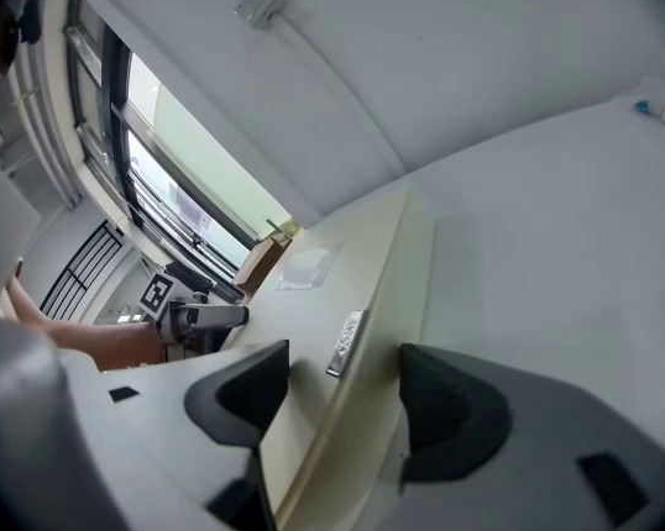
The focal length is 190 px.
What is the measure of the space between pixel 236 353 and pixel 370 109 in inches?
17.13

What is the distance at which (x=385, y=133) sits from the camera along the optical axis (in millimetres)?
328

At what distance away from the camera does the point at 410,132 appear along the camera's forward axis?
0.305 meters

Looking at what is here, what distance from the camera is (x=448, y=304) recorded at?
127 millimetres

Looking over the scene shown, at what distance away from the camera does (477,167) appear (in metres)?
0.203

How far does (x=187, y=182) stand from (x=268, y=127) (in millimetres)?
1141

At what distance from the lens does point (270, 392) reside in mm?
81

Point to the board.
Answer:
(345, 267)

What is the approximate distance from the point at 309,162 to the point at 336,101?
170mm

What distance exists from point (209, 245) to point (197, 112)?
1573 mm

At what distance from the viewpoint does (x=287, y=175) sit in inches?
19.78

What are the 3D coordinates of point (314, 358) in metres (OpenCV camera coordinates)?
(-0.011, 0.055, 0.104)

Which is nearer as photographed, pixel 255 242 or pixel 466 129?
pixel 466 129

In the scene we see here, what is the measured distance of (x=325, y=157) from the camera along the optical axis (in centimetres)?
42.0

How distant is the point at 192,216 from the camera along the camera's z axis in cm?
144.1

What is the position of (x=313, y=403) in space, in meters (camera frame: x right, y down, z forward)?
(-0.011, 0.071, 0.085)

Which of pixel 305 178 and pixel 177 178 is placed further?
pixel 177 178

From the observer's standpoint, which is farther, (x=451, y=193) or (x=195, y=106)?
(x=195, y=106)
